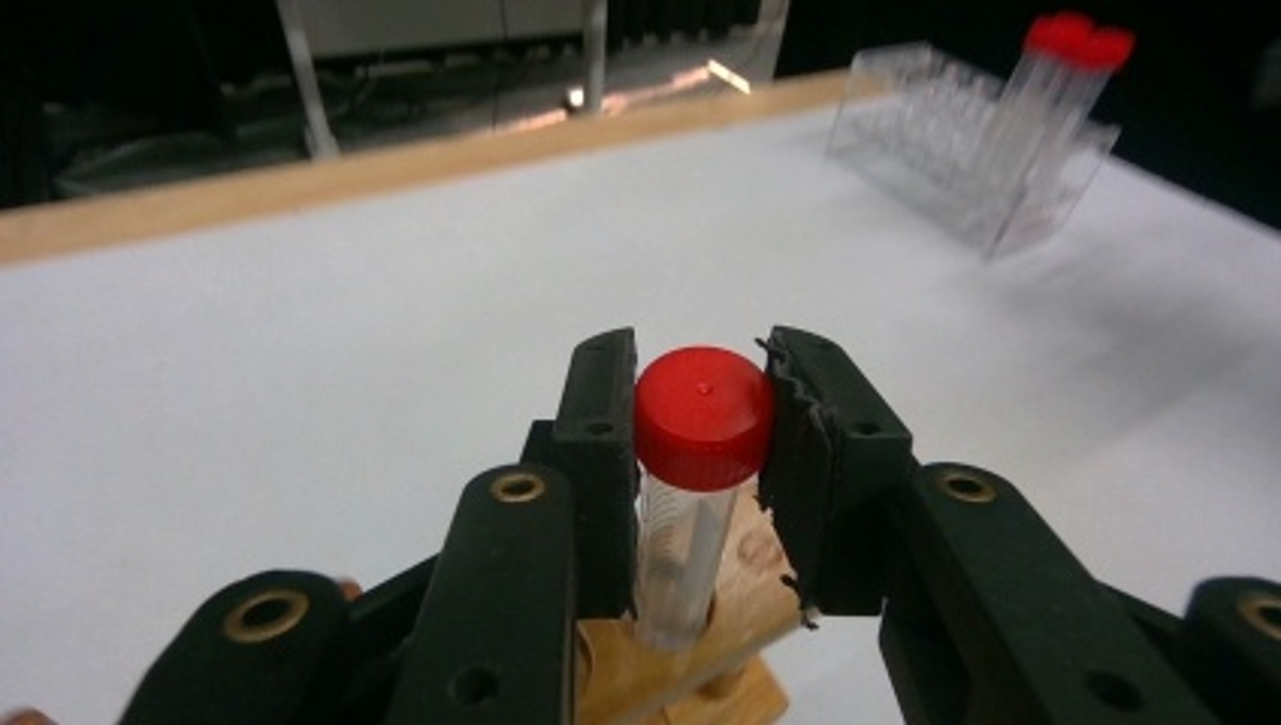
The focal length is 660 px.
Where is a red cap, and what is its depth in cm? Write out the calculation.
Pixel: (705, 397)
Edges: (703, 348), (703, 490)
Apparent size = 490 − 348 = 142 px
Real size ≈ 2.0 cm
Distance from the camera = focal length × real size / apparent size = 660 × 2.0 / 142 = 9.3 cm
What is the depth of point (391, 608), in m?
0.065
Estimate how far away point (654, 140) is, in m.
0.499
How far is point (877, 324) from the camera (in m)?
0.361
